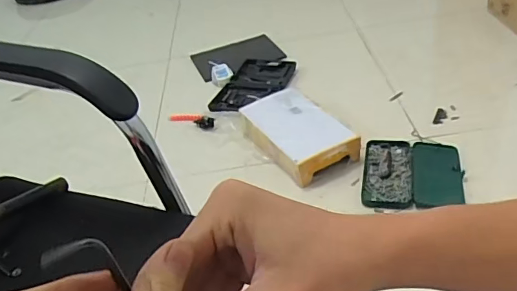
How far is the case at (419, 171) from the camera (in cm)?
127.1
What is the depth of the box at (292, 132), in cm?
140.8
